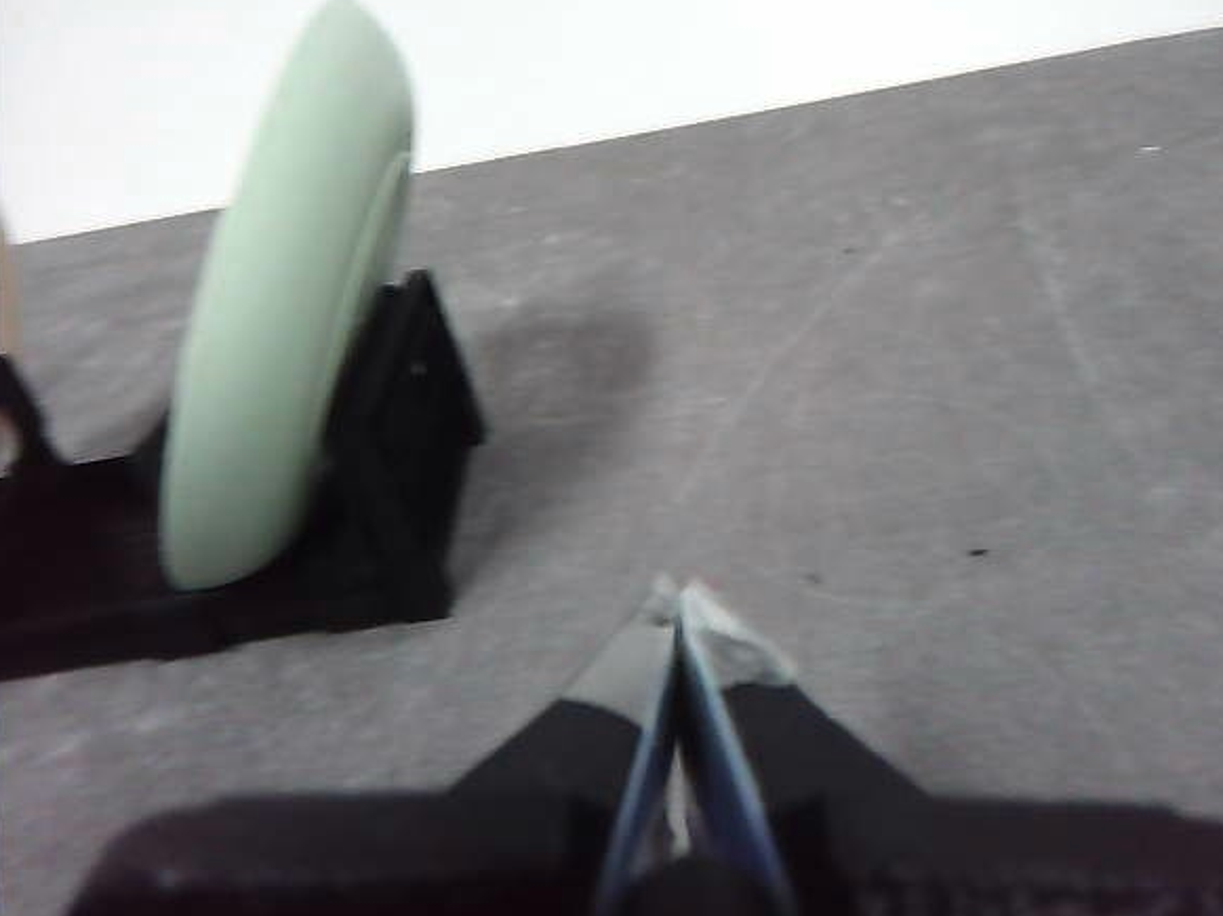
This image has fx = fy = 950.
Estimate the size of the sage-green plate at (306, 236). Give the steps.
Physical size ≈ 17.2 cm
Opposite edges: (184, 588), (378, 27)
Size in the image = √((378 - 184)² + (588 - 27)²) = 594 px
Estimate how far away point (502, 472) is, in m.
0.384
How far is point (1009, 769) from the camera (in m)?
0.236
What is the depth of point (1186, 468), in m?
0.315
